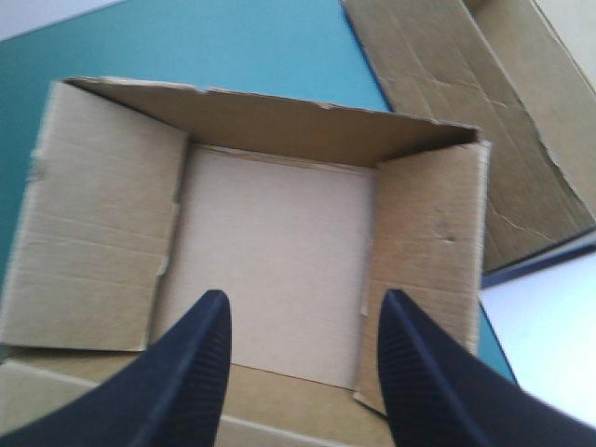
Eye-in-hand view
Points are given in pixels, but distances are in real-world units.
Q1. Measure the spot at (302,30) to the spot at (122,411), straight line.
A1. 39.3 cm.

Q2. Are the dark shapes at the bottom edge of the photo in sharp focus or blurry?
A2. Blurry.

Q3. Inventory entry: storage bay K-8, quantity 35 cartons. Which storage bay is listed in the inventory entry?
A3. K-8

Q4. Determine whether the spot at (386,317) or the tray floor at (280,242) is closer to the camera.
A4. The spot at (386,317).

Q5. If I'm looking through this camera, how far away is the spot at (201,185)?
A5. 38.2 cm.

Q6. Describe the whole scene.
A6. An open, empty cardboard box is seen from above, sitting on a blue-green surface. Two dark gripper fingers reach in from the bottom edge. More brown cardboard is at the upper right, with a pale, bright area at the right edge.

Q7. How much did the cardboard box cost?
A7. Can't tell from the photo.

